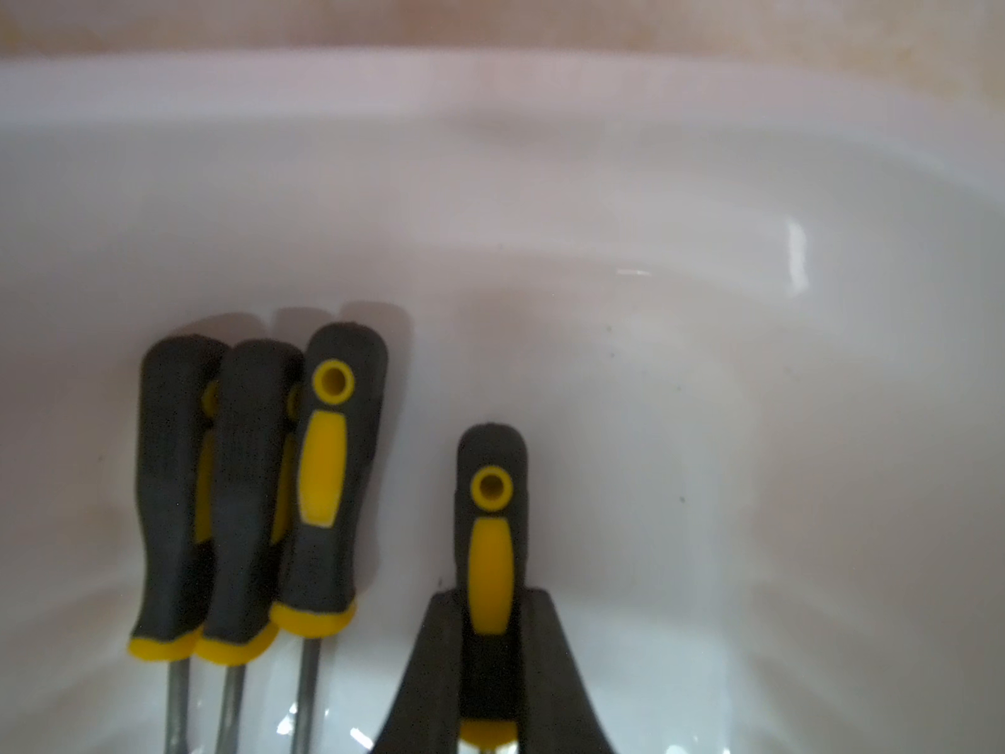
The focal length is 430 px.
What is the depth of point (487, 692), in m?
0.076
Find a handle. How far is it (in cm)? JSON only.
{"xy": [348, 353], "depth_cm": 8.8}
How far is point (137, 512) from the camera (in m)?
0.100
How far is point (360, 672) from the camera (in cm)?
10.2
